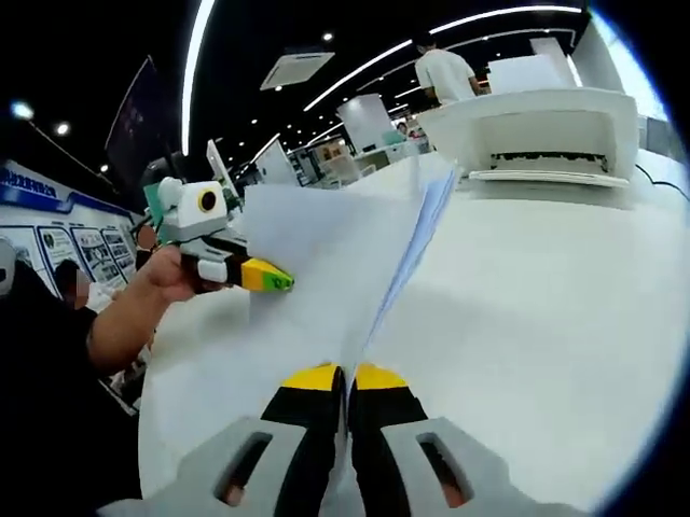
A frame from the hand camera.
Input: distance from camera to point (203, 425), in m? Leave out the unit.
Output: 0.116
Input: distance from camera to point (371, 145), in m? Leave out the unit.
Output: 5.349
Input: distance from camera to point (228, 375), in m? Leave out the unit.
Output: 0.166
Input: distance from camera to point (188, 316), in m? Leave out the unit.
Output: 0.340
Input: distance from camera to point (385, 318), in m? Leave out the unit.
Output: 0.163
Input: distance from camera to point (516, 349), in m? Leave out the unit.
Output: 0.091
